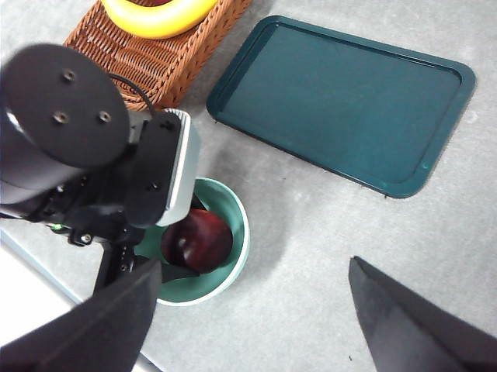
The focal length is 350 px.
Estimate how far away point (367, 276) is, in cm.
10.4
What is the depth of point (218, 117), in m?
0.423
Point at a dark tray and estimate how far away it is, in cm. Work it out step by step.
Position in the image: (342, 101)
Edge pixels: (238, 50), (448, 139)
Span in pixels = √((448 − 238)² + (139 − 50)²) = 228 px
Actual span ≈ 26.8 cm
Depth = focal length × actual span / span in pixels = 350 × 26.8 / 228 = 41.1 cm
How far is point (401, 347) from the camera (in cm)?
8.8
